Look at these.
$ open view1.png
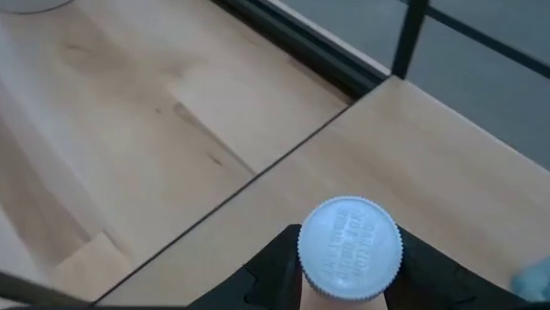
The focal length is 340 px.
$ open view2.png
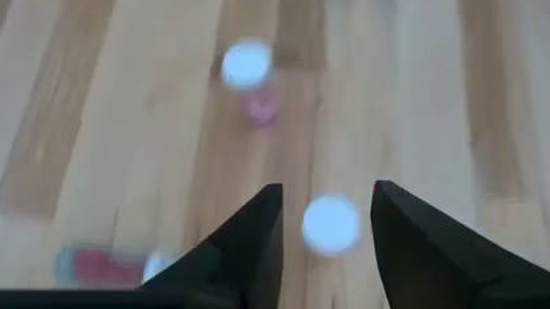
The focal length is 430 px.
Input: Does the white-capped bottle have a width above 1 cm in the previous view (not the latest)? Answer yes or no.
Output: yes
